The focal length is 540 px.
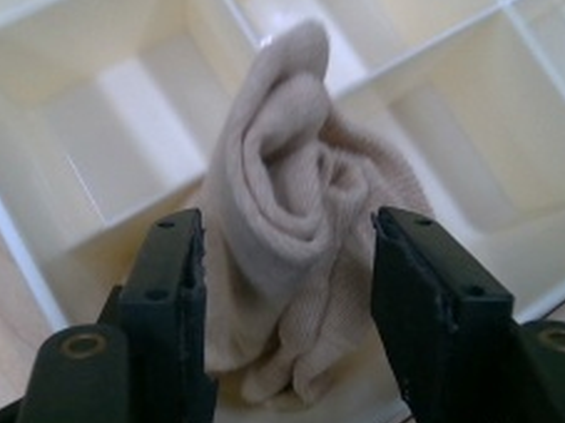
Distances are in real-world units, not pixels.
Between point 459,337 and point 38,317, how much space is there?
134 millimetres

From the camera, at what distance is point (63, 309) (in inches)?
3.58

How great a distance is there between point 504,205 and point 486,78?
0.146ft

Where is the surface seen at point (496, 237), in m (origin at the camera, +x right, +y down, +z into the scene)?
(0.069, 0.009, 0.181)

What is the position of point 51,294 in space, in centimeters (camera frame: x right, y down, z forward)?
(-4.0, 1.4, 9.0)

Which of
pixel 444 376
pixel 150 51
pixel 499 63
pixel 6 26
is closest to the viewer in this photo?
pixel 444 376

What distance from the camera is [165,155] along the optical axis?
0.174m

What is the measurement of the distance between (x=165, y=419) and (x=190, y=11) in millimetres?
133

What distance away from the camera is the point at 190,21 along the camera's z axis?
174mm

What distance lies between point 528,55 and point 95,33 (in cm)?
12.0

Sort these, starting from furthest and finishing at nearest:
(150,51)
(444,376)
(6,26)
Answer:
(150,51) → (6,26) → (444,376)

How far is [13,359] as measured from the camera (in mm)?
158

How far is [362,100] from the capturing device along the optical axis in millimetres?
157

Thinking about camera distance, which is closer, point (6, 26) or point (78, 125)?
point (6, 26)

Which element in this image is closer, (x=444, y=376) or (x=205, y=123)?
(x=444, y=376)

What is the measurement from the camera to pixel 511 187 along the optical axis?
18.2 cm

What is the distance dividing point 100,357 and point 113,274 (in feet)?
0.339

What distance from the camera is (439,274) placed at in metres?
0.076

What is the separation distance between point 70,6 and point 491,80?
12.0 centimetres

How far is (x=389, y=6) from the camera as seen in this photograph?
0.623 ft

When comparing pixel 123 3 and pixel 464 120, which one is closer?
pixel 123 3

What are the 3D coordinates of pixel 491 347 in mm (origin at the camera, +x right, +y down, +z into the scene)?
(27, 17, 71)

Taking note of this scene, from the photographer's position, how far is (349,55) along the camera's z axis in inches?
7.43
